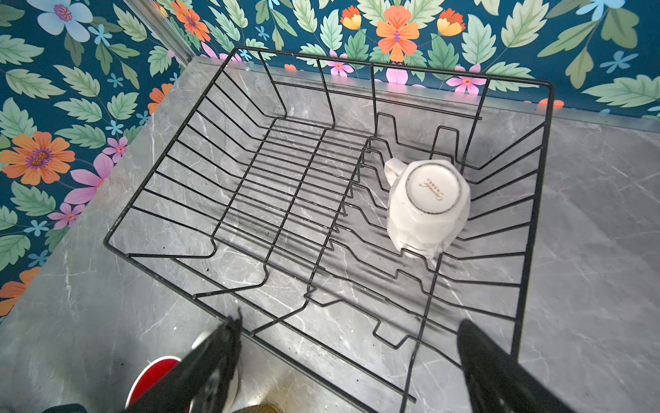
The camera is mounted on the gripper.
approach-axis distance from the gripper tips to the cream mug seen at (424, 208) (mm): 111
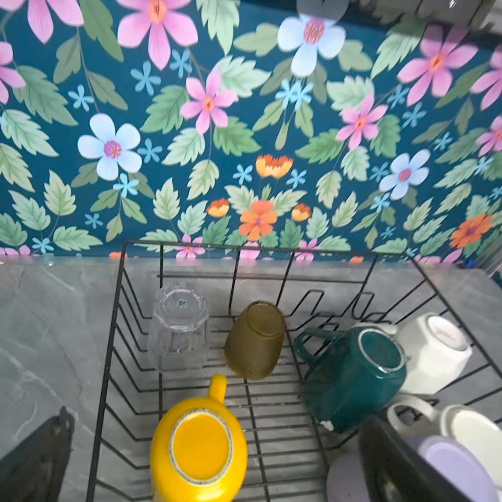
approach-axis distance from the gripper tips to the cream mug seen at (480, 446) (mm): 119
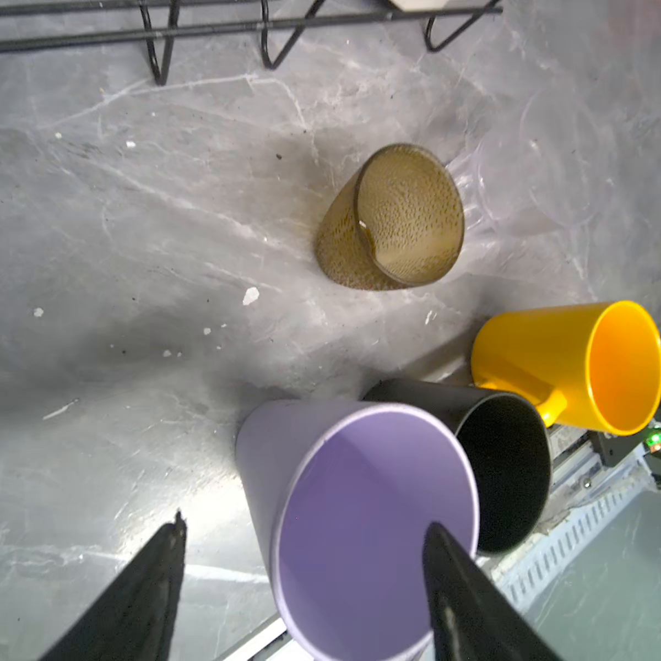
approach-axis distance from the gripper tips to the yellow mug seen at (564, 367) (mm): 135
